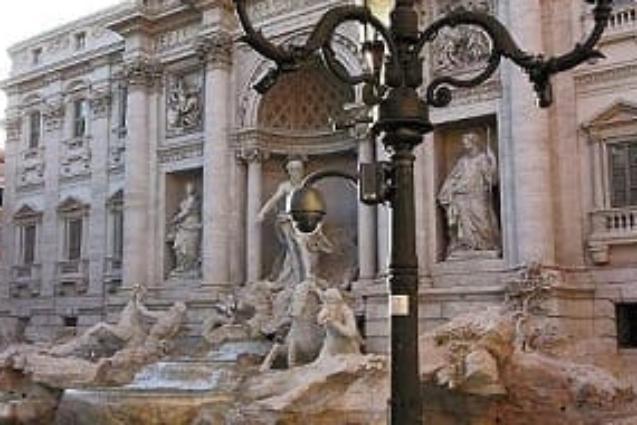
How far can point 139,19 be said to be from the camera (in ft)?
75.0

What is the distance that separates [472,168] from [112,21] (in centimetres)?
1296

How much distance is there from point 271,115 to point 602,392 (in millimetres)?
11795

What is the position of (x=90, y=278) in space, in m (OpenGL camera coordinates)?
(-7.17, -2.06, -23.85)

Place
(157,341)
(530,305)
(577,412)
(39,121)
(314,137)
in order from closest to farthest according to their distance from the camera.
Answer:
(577,412), (530,305), (157,341), (314,137), (39,121)

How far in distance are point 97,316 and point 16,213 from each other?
6.32m

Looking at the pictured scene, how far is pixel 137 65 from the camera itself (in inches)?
899

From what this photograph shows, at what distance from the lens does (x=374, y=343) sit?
16394mm

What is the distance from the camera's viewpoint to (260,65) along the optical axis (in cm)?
1997

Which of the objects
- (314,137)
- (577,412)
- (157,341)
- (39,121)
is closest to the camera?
(577,412)

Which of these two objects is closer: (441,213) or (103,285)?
(441,213)

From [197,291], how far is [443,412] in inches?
373

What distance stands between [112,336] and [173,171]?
5786mm

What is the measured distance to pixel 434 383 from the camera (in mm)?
11956

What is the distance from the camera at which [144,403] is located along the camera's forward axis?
12.8 m

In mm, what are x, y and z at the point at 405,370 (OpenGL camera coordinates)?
(430, -789, -3890)

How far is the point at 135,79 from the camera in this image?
904 inches

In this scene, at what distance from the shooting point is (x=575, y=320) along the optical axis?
15176 mm

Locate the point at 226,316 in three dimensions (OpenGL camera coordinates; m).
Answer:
(-2.22, -2.48, -18.34)

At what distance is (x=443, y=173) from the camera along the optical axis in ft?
57.0

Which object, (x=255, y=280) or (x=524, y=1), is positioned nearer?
(x=524, y=1)

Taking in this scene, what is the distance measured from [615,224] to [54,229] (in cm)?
1777

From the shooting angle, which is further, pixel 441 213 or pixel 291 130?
pixel 291 130
